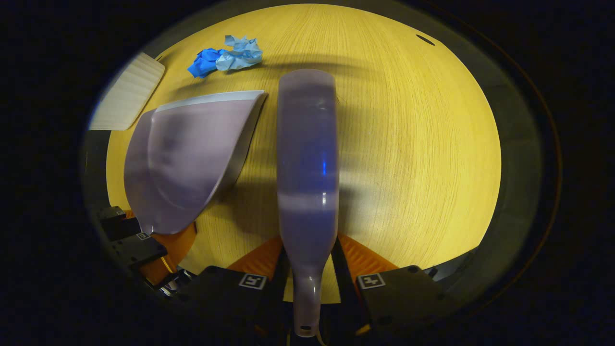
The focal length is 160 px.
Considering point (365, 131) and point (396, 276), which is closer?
point (396, 276)

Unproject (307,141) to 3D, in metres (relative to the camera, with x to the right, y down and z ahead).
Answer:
(-0.001, -0.025, 0.092)

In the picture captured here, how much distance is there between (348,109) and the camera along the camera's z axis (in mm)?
134

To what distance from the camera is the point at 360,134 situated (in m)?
0.14

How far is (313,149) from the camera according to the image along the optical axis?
0.09 m

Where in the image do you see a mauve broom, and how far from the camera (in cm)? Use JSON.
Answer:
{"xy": [307, 144], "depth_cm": 9.2}

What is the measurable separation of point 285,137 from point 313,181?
3.7cm

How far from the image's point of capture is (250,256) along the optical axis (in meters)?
0.10

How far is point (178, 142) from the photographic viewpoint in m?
0.15

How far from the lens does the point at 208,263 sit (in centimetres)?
16.3

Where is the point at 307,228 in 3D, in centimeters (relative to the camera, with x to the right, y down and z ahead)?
(-0.1, 3.9, 9.6)

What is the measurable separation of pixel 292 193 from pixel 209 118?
154 mm

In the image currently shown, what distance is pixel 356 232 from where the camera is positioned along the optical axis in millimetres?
145

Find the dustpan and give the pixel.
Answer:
(191, 153)

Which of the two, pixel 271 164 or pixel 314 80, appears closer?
pixel 314 80

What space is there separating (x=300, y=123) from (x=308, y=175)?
0.04 meters

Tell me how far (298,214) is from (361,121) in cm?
11.2

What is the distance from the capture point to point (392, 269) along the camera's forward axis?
7.1 centimetres

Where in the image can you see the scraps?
[225, 57]

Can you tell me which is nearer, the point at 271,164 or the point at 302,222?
the point at 302,222
